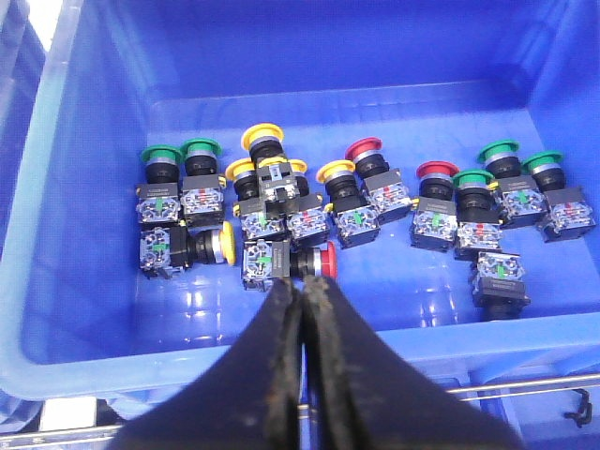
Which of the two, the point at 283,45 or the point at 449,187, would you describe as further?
the point at 283,45

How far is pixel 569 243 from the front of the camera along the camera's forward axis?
1.352 feet

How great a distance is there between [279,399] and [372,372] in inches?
0.57

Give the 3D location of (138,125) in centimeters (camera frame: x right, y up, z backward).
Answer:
(-15.4, 7.5, -43.7)

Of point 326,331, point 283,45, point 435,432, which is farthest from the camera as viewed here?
point 283,45

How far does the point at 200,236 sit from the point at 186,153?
93mm

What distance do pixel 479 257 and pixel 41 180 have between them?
321mm

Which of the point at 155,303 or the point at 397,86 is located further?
the point at 397,86

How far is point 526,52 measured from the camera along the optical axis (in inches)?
18.52

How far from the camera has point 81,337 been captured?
0.280m

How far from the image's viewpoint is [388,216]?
412mm

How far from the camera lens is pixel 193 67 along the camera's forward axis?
0.454 metres

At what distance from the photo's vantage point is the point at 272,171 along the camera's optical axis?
1.234 feet

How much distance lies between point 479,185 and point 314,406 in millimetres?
358

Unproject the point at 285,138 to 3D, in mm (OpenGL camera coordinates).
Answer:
(-16, 68, -471)

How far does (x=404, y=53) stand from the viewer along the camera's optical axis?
46.5 centimetres

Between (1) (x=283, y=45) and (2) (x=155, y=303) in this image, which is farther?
(1) (x=283, y=45)

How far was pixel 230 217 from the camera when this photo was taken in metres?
0.421

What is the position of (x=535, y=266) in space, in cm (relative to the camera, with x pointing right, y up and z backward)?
(20.4, -5.4, -40.3)

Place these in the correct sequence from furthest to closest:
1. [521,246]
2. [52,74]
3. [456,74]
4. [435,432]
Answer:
[456,74] > [521,246] > [52,74] > [435,432]

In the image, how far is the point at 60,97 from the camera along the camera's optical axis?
0.285 m

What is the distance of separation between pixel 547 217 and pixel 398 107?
18.3cm

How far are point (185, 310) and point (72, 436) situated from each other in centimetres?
11.3
